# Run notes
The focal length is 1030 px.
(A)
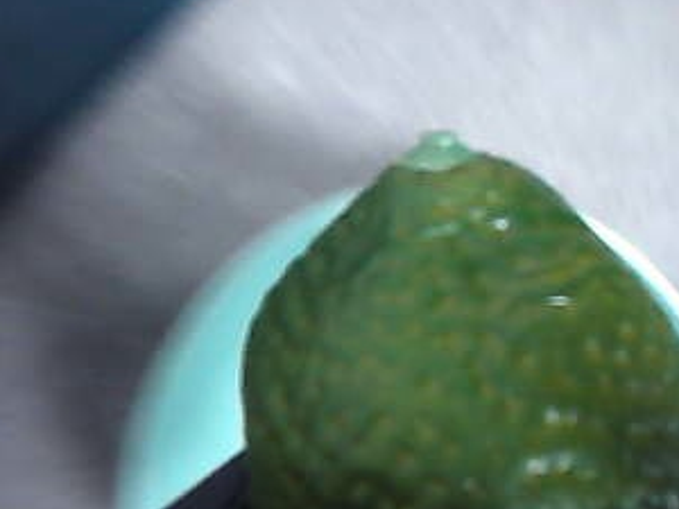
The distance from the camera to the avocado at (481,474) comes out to 94 millimeters.
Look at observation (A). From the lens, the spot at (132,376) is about 248 millimeters away.
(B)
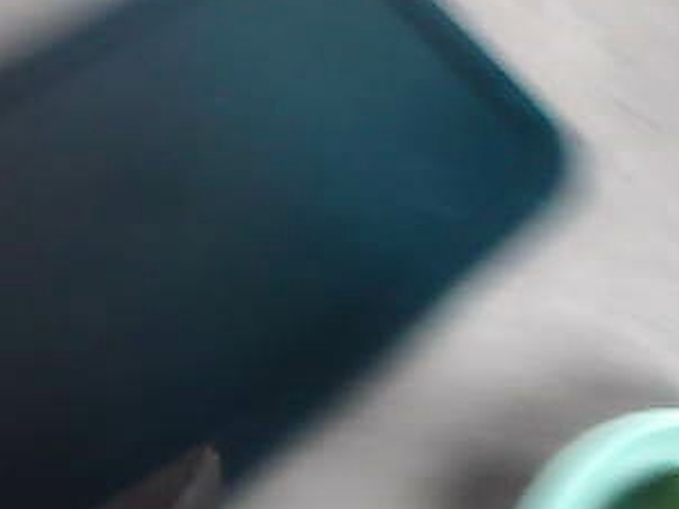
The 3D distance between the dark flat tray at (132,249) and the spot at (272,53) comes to 87 millimeters.
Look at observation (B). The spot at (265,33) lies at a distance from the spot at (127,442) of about 150 millimeters.
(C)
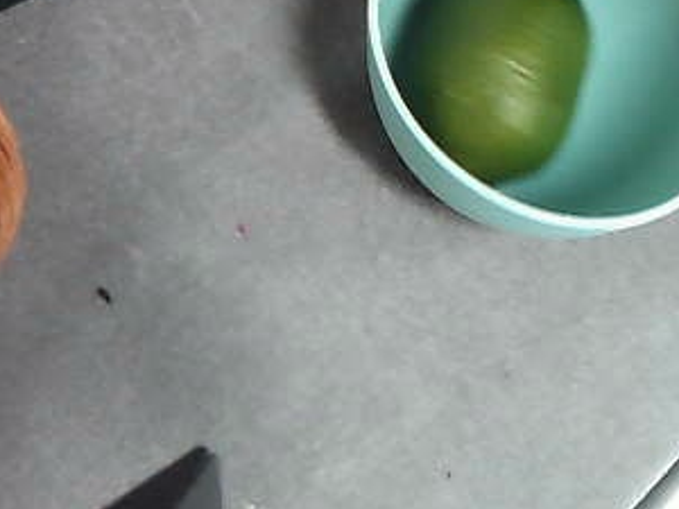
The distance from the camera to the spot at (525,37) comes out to 306 millimeters.
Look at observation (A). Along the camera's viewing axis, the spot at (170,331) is 251 millimeters out.
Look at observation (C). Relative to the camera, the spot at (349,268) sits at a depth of 319 millimeters.
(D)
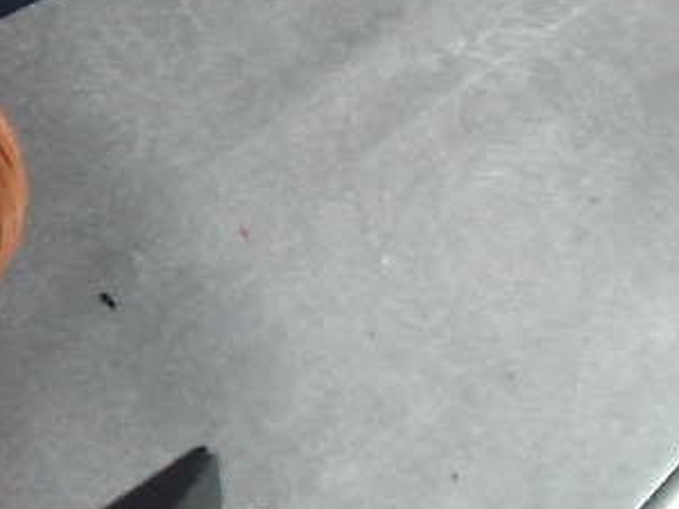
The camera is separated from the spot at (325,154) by 327 millimeters.
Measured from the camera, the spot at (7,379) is 284 millimeters away.
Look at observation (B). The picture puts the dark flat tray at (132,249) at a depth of 340 millimeters.
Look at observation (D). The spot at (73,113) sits 309 millimeters from the camera.
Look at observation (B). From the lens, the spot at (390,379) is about 336 millimeters away.
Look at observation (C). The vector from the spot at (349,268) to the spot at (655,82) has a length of 118 millimeters.
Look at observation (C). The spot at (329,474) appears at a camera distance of 300 millimeters.
